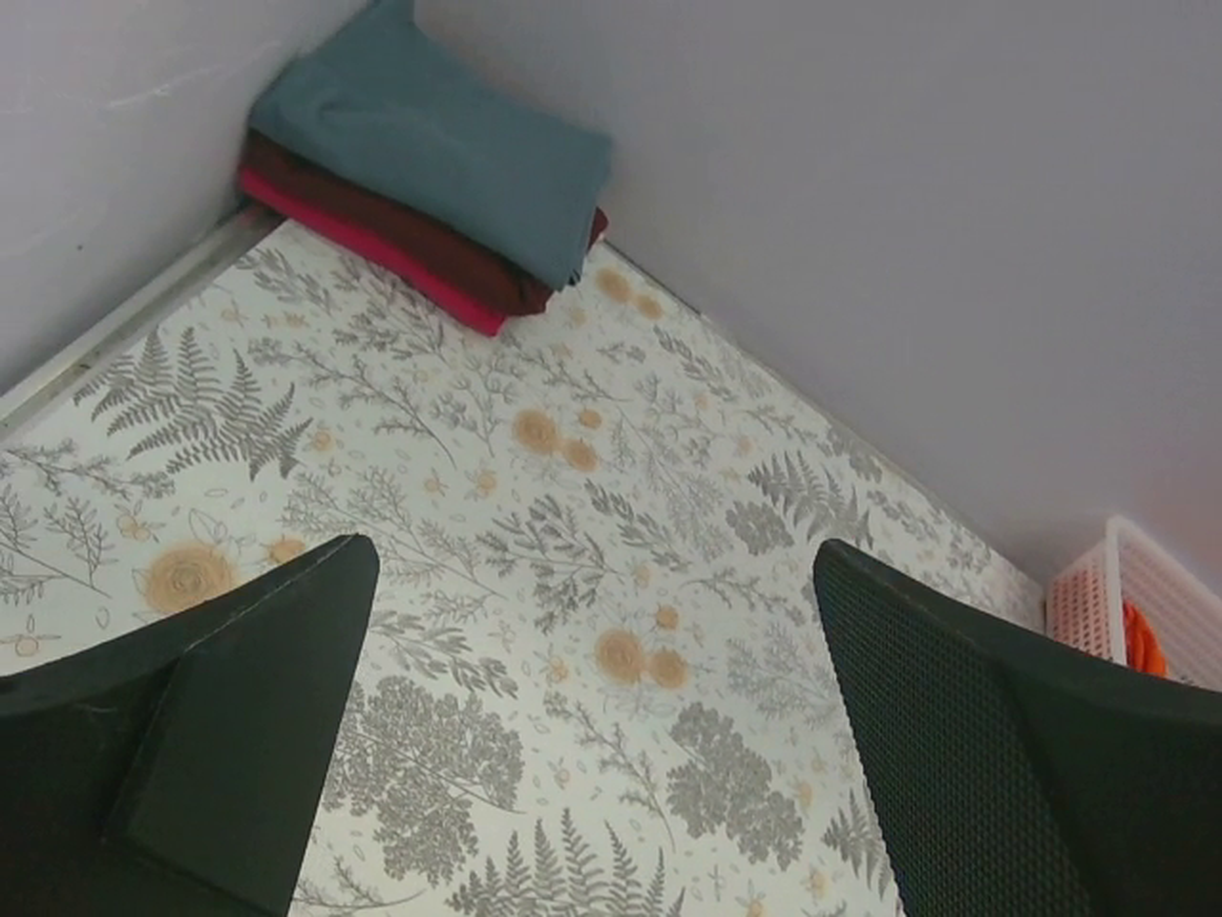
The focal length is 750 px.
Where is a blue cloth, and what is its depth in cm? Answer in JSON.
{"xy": [384, 109], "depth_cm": 55.4}
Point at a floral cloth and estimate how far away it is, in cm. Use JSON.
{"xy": [596, 725], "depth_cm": 50.0}
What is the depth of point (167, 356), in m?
0.47
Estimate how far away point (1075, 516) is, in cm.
80.4
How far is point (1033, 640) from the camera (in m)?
0.09
